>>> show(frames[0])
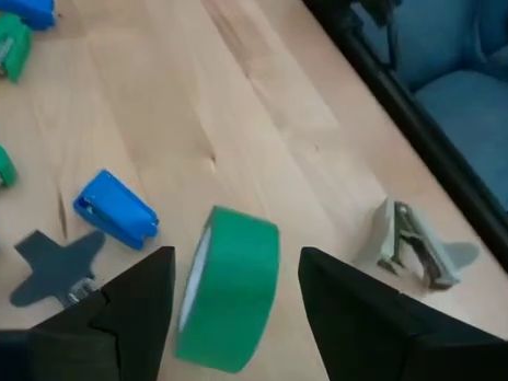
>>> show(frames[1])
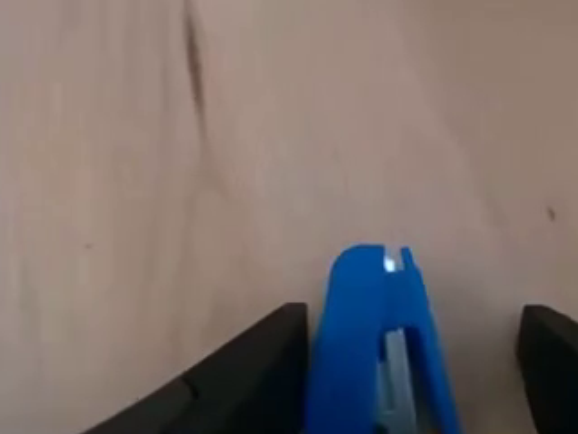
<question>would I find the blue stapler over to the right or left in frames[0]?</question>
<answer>left</answer>
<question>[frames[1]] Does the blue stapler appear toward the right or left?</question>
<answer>right</answer>
